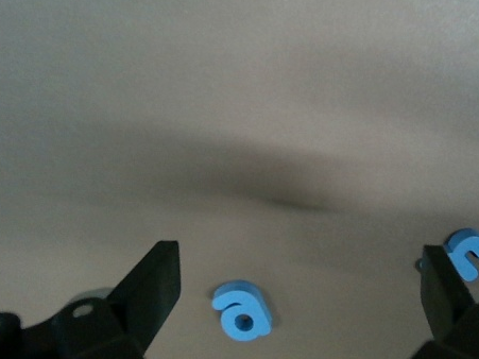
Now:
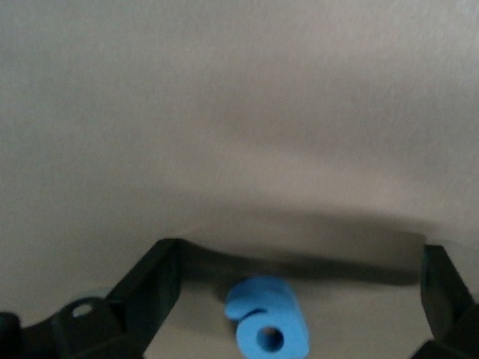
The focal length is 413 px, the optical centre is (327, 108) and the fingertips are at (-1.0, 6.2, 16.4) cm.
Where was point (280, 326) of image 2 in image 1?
[250, 313]
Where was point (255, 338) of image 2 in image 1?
[233, 321]
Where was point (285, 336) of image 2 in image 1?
[254, 320]
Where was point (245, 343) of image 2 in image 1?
[227, 324]
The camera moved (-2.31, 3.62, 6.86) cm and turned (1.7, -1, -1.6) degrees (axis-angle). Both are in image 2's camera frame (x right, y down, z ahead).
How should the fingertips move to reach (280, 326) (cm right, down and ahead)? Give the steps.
Same point in image 1: (250, 313)
Lens distortion: small
Without the rotation = (250, 313) rotated by (-1.7, 1, 1.6) degrees = (250, 326)
Shift in x = 250 - 280 = -30 px
Pixels from centre = 250 - 327 = -77 px
Depth = (focal length * move right - pixels from centre * move ahead) / shift = (413 * (-2.31) - (-77) * 6.86) / (-30) = (-954.03 - (-528.22)) / (-30) = -425.81 / (-30) = 14.2 cm
Right of the camera = (x - centre x) * depth / focal length = (280 - 327) * 14.2 / 413 = -1.6 cm
Down from the camera = (y - centre y) * depth / focal length = (326 - 108) * 14.2 / 413 = 7.5 cm
Offset = (right, down, depth) - fingertips = (-1.6, 7.5, 14.2) - (-1.0, 6.2, 16.4) = (-0.6, 1.3, -2.2) cm
Between the fingers? maybe
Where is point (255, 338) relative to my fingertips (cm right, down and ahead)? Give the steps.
Same point in image 1: (233, 321)
Lens distortion: small
Without the rotation = (233, 321) rotated by (-1.7, 1, 1.6) degrees = (233, 333)
Shift in x = 233 - 255 = -22 px
Pixels from centre = 233 - 327 = -94 px
Depth = (focal length * move right - pixels from centre * move ahead) / shift = (413 * (-2.31) - (-94) * 6.86) / (-22) = (-954.03 - (-644.84)) / (-22) = -309.19 / (-22) = 14.1 cm
Right of the camera = (x - centre x) * depth / focal length = (255 - 327) * 14.1 / 413 = -2.5 cm
Down from the camera = (y - centre y) * depth / focal length = (338 - 108) * 14.1 / 413 = 7.9 cm
Offset = (right, down, depth) - fingertips = (-2.5, 7.9, 14.1) - (-1.0, 6.2, 16.4) = (-1.5, 1.7, -2.3) cm
Between the fingers? maybe
